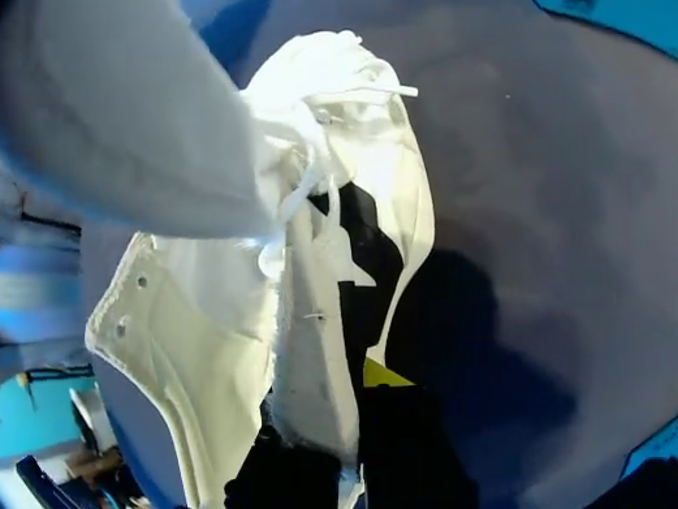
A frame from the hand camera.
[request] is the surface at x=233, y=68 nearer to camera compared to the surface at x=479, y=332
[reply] no
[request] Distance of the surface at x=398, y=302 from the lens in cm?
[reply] 15.0 cm
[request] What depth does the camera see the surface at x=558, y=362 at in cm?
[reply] 11.6 cm
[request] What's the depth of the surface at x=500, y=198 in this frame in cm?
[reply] 13.6 cm
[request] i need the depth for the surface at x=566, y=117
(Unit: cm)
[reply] 12.2 cm
